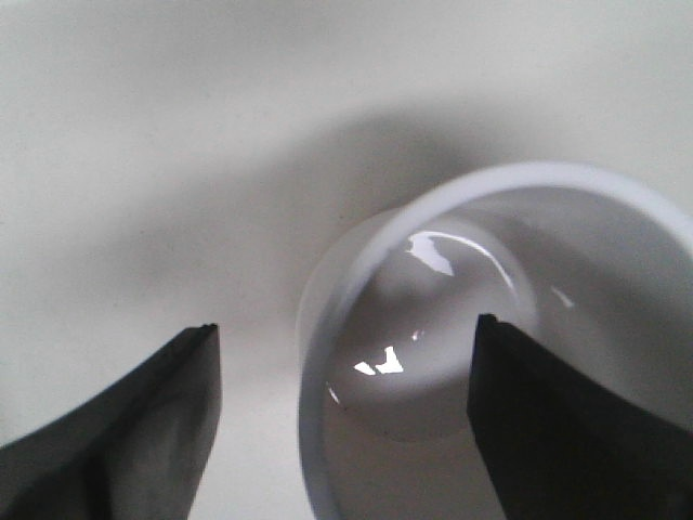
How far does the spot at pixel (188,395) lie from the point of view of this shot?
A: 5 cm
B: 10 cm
B

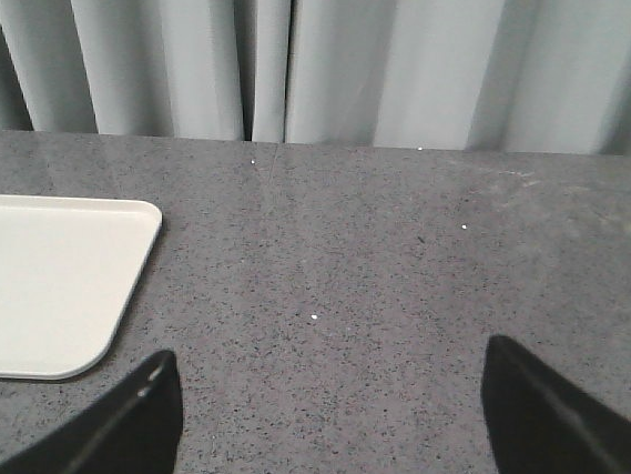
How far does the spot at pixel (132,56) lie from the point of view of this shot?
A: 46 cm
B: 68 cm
B

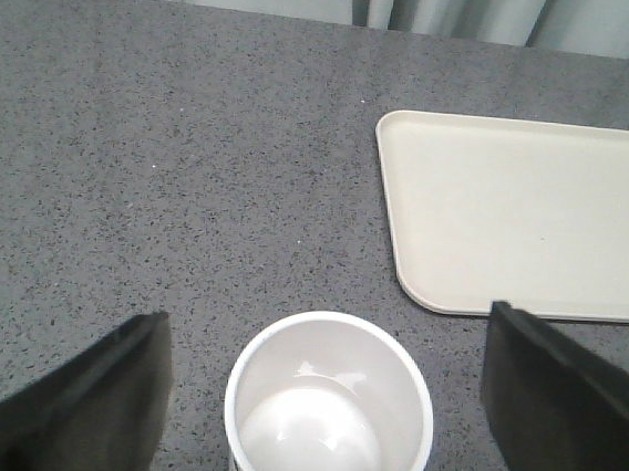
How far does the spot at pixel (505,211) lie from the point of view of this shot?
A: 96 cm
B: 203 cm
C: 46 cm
C

